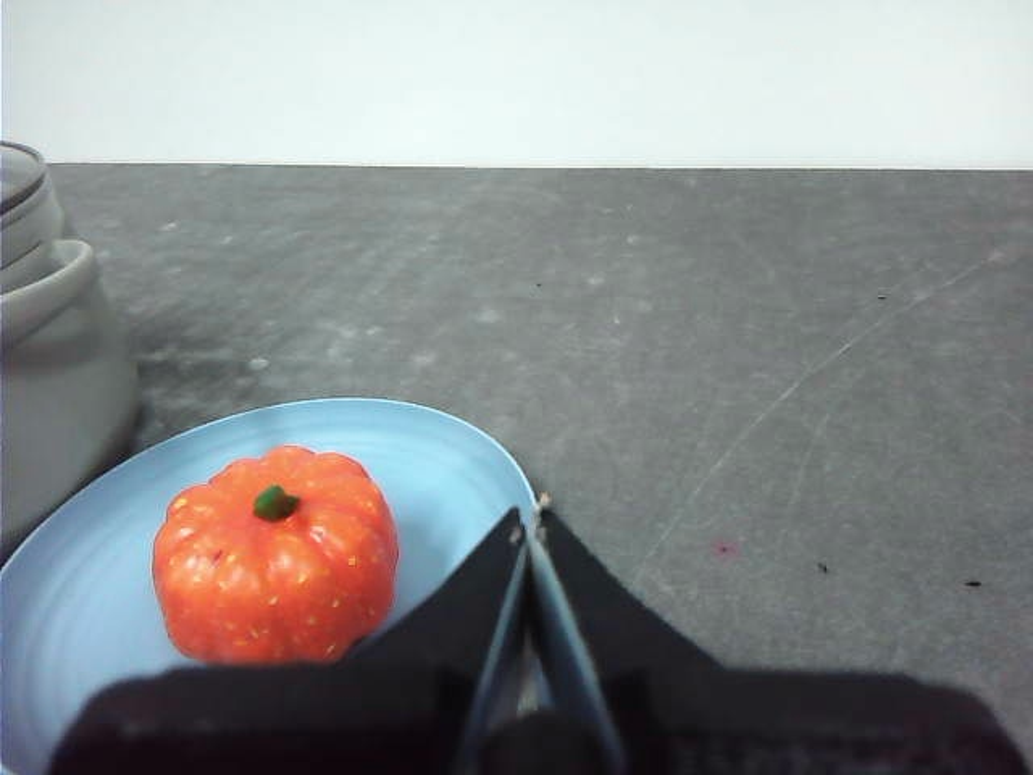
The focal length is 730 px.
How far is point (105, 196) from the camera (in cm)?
75.9
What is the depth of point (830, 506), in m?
0.310
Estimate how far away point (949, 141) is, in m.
0.661
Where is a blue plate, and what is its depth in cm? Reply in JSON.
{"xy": [81, 614], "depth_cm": 27.9}
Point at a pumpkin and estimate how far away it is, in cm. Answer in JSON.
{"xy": [275, 552], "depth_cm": 22.8}
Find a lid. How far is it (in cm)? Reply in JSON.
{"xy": [23, 170], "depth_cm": 32.7}
